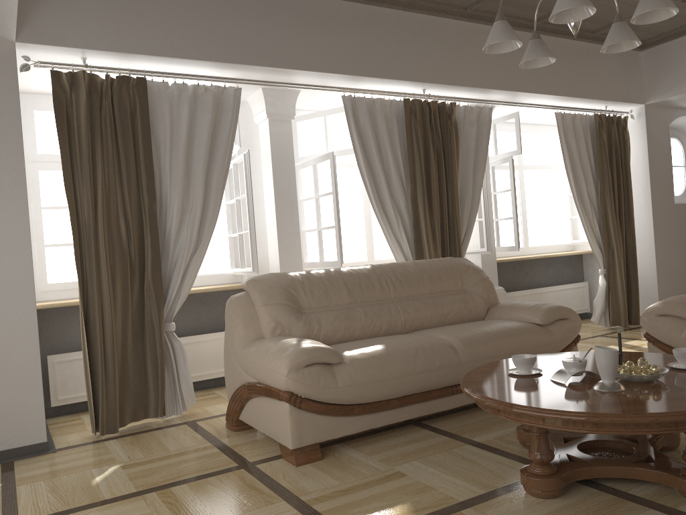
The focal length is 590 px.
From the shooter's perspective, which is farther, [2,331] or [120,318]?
[120,318]

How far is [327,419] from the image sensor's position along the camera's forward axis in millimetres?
2905

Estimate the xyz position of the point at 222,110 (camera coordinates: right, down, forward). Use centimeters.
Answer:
(-84, -102, 413)

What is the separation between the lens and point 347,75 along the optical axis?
4.41 meters

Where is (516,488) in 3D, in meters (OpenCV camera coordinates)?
(0.69, 0.92, 2.37)

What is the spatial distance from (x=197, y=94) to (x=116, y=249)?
1194 millimetres

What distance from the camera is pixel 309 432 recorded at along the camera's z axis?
285 centimetres

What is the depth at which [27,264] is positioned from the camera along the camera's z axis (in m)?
3.31

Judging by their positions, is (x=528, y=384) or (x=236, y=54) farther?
(x=236, y=54)

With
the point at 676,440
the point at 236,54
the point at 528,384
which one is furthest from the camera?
the point at 236,54

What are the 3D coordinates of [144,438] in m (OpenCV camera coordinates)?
(-1.15, 1.05, 3.45)

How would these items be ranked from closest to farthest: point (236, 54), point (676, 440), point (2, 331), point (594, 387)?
point (594, 387) < point (676, 440) < point (2, 331) < point (236, 54)

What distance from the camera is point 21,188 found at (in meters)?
3.31

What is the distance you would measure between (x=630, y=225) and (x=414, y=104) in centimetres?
290

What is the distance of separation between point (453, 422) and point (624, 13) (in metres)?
4.06

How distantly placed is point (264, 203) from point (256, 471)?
252cm

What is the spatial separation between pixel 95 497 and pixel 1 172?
183 centimetres

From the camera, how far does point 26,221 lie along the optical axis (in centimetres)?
332

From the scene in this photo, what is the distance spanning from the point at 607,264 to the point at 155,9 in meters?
4.79

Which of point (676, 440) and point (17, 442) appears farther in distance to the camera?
point (17, 442)

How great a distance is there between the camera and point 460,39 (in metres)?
4.98

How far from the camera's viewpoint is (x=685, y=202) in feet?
22.9

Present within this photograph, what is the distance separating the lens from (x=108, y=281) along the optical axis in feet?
11.8
